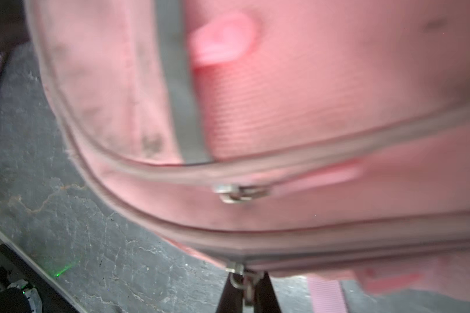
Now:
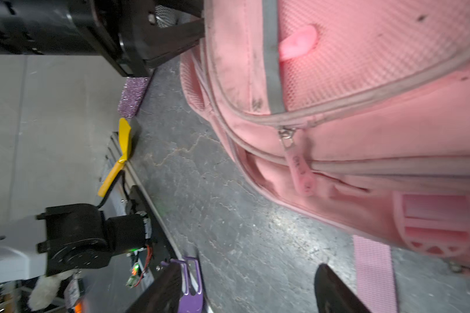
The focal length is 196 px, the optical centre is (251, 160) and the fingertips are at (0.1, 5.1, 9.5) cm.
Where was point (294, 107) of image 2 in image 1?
[226, 153]
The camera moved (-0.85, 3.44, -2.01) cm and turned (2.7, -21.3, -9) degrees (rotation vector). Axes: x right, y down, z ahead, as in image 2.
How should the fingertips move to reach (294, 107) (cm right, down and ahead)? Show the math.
Same point in image 1: (226, 153)
Lens distortion: small
Corrected for the turn = (226, 153) rotated by (-2.7, 21.3, 9) degrees = (300, 164)
Parallax in y = 164 - 107 = 57 px
Pixels from centre = 164 - 160 = 4 px
Depth = (focal length * move down - pixels from centre * move ahead) / parallax = (196 * 3.44 - 4 * (-2.01)) / 57 = (674.24 - (-8.04)) / 57 = 682.28 / 57 = 12.0 cm
Right of the camera ~ 2.6 cm
Down from the camera ~ -3.0 cm
From the fingertips = (right, down, depth) - fingertips = (2.6, -3.0, 12.0) - (0.1, 5.1, 9.5) = (2.5, -8.1, 2.5) cm
Would the fingertips close on that exact spot? no
